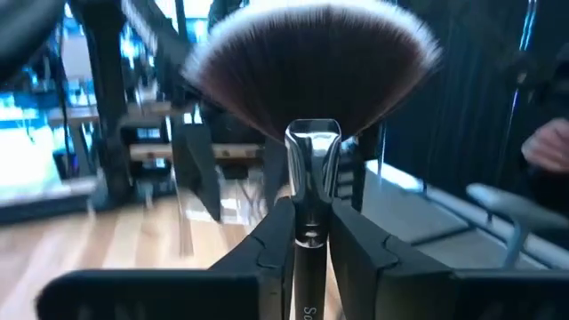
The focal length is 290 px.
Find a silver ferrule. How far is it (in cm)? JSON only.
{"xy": [313, 137], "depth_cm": 9.6}
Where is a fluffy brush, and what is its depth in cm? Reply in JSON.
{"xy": [311, 59], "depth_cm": 10.4}
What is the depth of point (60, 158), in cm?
221.9
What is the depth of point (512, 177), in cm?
178.0
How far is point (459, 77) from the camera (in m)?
1.964
